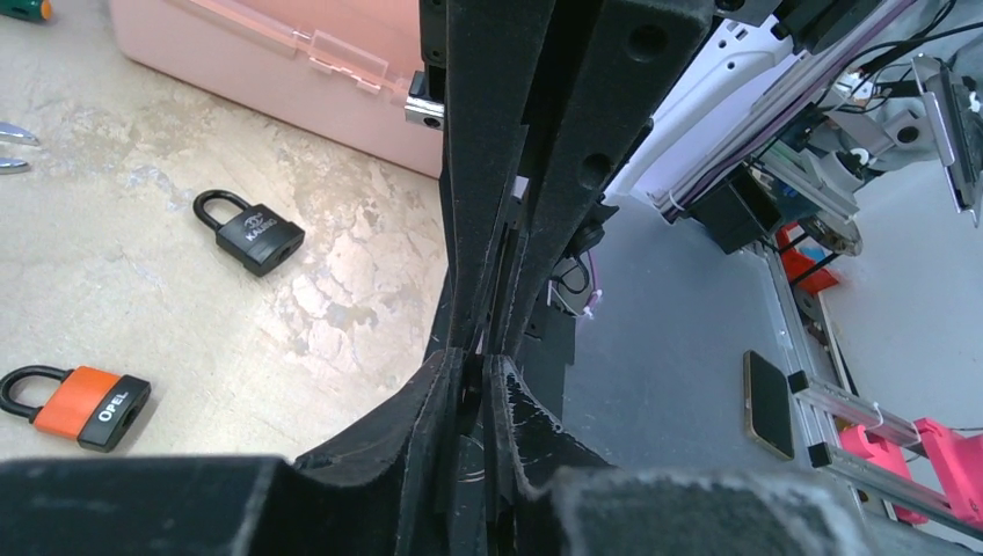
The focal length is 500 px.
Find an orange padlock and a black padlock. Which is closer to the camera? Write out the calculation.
Orange padlock: pixel (93, 405), depth ≈ 30.3 cm
Black padlock: pixel (257, 236), depth ≈ 41.9 cm
Comparison: 30.3 < 41.9
Closer to the camera: orange padlock
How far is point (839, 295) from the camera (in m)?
2.593
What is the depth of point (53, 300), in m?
0.342
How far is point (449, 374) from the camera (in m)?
0.120
